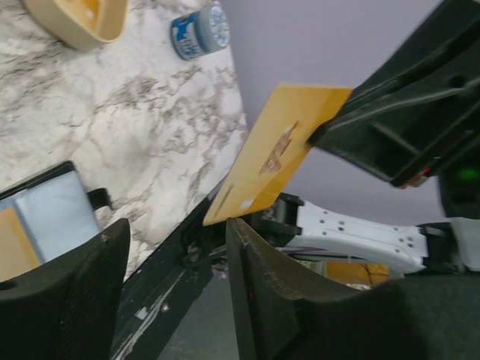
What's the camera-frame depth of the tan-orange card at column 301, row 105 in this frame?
14.4 cm
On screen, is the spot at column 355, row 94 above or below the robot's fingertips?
above
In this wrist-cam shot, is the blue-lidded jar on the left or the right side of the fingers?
right
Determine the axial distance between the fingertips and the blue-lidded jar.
39.5 cm
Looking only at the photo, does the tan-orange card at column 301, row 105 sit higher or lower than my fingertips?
higher
